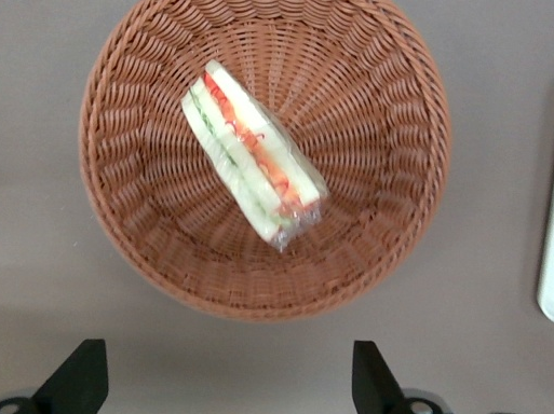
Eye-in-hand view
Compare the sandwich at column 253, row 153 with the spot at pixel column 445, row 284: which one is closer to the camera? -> the sandwich at column 253, row 153
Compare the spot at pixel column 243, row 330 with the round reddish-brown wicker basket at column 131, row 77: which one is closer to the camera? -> the round reddish-brown wicker basket at column 131, row 77
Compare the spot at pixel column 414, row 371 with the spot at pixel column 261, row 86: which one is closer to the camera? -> the spot at pixel column 261, row 86
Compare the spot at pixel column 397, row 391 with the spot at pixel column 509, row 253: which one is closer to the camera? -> the spot at pixel column 397, row 391
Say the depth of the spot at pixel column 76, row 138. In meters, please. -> 0.379 m
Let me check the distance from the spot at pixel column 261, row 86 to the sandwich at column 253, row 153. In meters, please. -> 0.093 m
